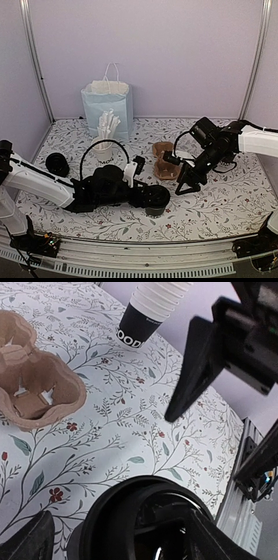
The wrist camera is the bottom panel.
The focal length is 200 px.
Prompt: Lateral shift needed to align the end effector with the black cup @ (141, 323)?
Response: right by 42 mm

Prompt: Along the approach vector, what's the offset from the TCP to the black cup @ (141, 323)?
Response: 341 mm

